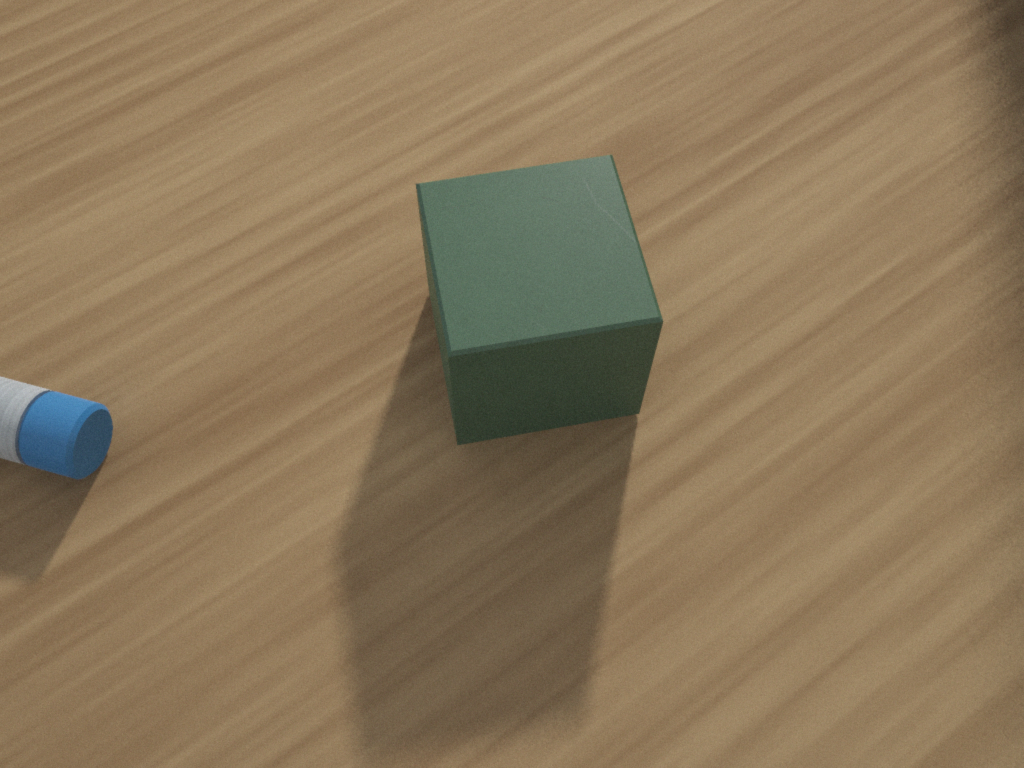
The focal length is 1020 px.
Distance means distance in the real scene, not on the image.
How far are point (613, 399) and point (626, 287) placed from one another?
3.2 cm

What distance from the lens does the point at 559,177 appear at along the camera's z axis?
20.5 centimetres

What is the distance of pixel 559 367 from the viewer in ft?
0.65

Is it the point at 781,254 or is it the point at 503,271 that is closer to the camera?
the point at 503,271

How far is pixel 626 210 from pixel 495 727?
4.06 inches

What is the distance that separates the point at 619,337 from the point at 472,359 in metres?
0.03

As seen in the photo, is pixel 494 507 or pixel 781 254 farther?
pixel 781 254

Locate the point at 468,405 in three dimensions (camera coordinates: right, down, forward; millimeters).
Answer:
(-9, 4, 205)

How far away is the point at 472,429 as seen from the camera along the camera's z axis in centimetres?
21.6

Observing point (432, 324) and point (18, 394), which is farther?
point (432, 324)

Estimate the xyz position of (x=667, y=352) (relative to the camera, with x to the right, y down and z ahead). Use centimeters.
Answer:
(3.6, -0.7, 23.3)

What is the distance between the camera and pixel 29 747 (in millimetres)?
193

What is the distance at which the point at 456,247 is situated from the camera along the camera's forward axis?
0.20m

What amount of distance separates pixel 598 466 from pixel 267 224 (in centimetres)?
10.1

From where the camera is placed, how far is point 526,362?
0.637ft

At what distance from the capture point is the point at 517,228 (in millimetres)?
199

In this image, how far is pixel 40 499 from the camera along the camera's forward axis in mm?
216
